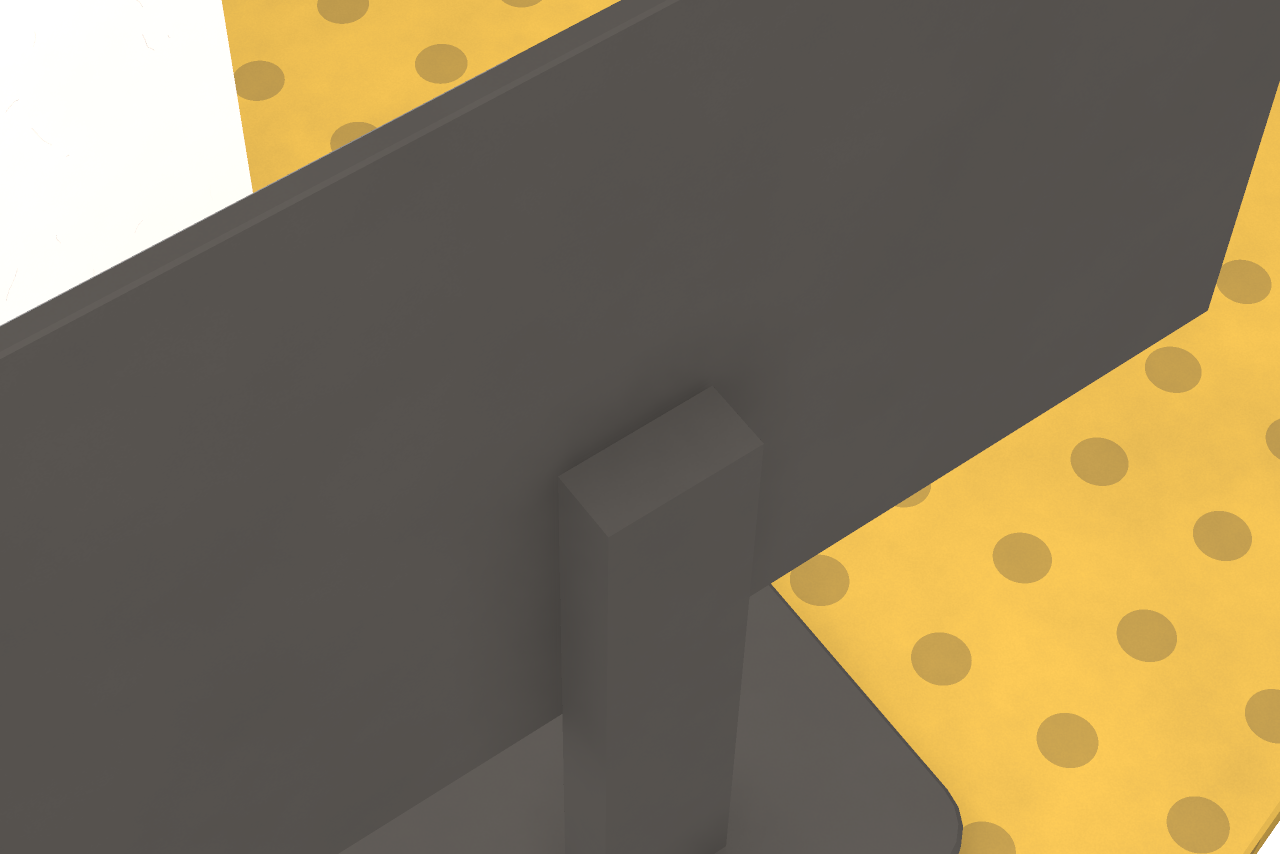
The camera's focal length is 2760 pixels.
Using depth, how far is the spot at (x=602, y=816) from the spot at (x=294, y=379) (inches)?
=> about 11.9 inches
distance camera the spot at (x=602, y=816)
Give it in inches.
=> about 36.7 inches
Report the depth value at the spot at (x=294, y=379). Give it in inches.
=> about 26.6 inches
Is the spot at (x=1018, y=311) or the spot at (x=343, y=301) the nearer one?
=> the spot at (x=343, y=301)
